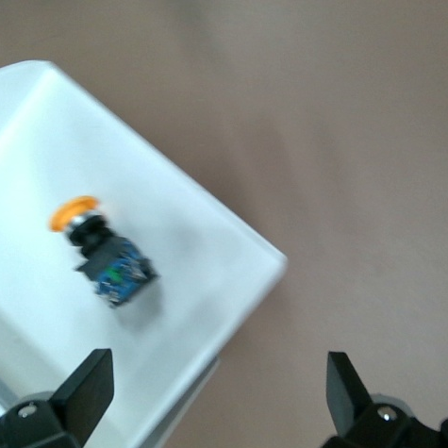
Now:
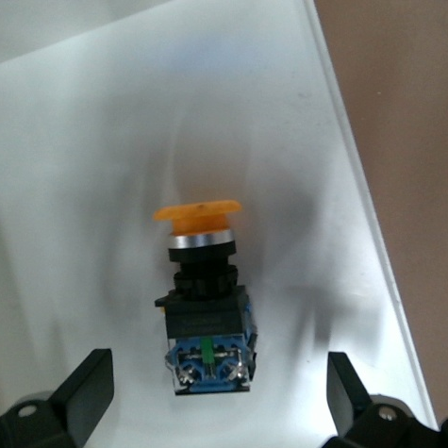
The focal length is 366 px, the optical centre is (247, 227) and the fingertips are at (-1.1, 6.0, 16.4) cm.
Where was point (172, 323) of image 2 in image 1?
[88, 272]
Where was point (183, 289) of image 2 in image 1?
[84, 253]
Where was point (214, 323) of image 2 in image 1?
[108, 258]
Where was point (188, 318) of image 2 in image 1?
[93, 264]
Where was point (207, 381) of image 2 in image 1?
[124, 290]
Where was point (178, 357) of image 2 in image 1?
[102, 289]
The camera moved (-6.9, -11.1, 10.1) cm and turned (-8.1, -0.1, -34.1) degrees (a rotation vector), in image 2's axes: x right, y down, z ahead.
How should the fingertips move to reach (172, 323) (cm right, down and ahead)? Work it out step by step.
Same point in image 1: (88, 272)
Lens distortion: small
Without the rotation = (88, 272) rotated by (8.1, 0.1, 34.1) degrees = (104, 126)
Disparity in y = 126 − 323 = -197 px
Pixels from centre = 126 − 227 = -101 px
Depth = (focal length × move down − pixels from centre × move ahead) / disparity = (366 × (-11.1) − (-101) × 10.1) / (-197) = (-4062.6 − (-1020.1)) / (-197) = -3042.5 / (-197) = 15.4 cm
Right of the camera = (x − centre x) × depth / focal length = (172 − 247) × 15.4 / 366 = -3.2 cm
Down from the camera = (y − centre y) × depth / focal length = (323 − 227) × 15.4 / 366 = 4.0 cm
From the fingertips = (right, down, depth) − fingertips = (-3.2, 4.0, 15.4) − (-1.1, 6.0, 16.4) = (-2.1, -2.0, -1.0) cm
Would the fingertips close on that exact spot? no
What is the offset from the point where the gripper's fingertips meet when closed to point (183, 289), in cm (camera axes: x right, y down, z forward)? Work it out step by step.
Same point in image 1: (84, 253)
Lens distortion: small
Without the rotation = (84, 253) rotated by (8.1, 0.1, 34.1) degrees = (111, 107)
Disparity in y = 107 − 289 = -182 px
Pixels from centre = 107 − 227 = -120 px
Depth = (focal length × move down − pixels from centre × move ahead) / disparity = (366 × (-11.1) − (-120) × 10.1) / (-182) = (-4062.6 − (-1212)) / (-182) = -2850.6 / (-182) = 15.7 cm
Right of the camera = (x − centre x) × depth / focal length = (183 − 247) × 15.7 / 366 = -2.7 cm
Down from the camera = (y − centre y) × depth / focal length = (289 − 227) × 15.7 / 366 = 2.7 cm
From the fingertips = (right, down, depth) − fingertips = (-2.7, 2.7, 15.7) − (-1.1, 6.0, 16.4) = (-1.6, -3.3, -0.7) cm
Would the fingertips close on that exact spot? no
